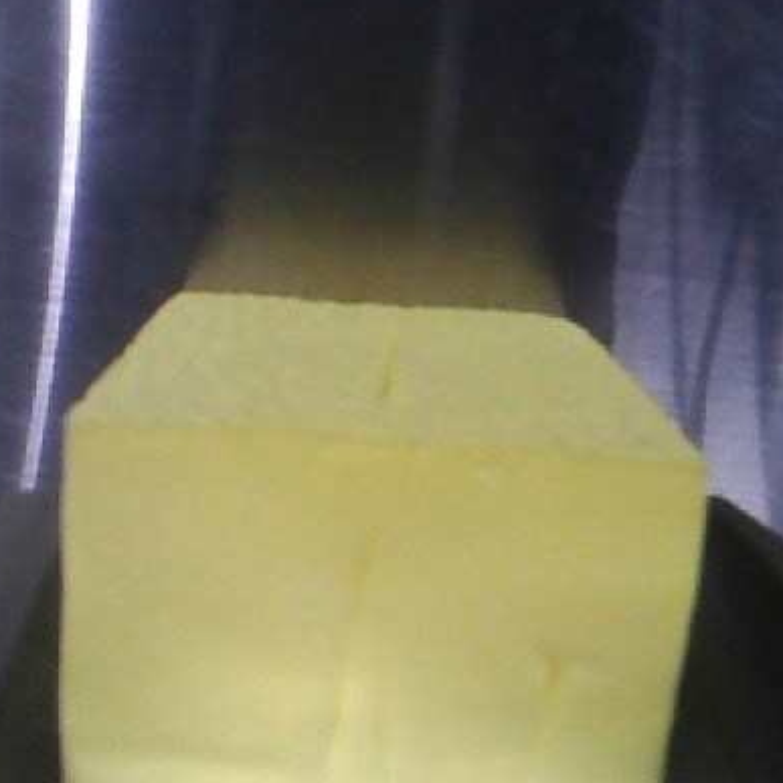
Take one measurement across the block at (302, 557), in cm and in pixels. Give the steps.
Real span ≈ 4.9 cm
Edges: (65, 554), (696, 563)
Span in the image = √((696 − 65)² + (563 − 554)²) = 631 px
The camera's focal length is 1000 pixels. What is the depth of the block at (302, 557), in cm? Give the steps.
Depth = focal length × real span ÷ span in the image = 1000 × 4.9 ÷ 631 = 7.8 cm
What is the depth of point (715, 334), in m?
0.13
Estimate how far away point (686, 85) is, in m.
0.13
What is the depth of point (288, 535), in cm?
7.6
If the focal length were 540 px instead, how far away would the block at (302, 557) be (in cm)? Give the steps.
Depth = focal length × real span ÷ span in the image = 540 × 4.9 ÷ 631 = 4.2 cm
